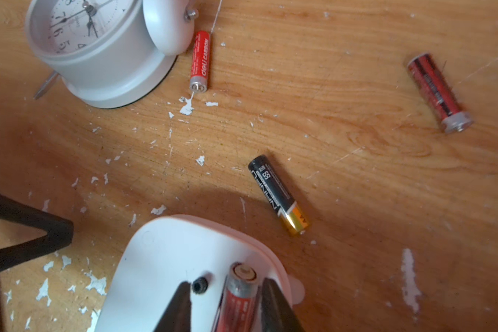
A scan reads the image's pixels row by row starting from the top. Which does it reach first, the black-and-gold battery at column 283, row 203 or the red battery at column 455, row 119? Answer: the red battery
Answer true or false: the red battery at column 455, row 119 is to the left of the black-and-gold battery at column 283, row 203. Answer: false
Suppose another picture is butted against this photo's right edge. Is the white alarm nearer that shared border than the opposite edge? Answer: no
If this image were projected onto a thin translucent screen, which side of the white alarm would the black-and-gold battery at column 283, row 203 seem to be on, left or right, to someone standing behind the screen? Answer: left
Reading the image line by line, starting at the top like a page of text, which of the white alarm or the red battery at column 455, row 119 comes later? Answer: the red battery
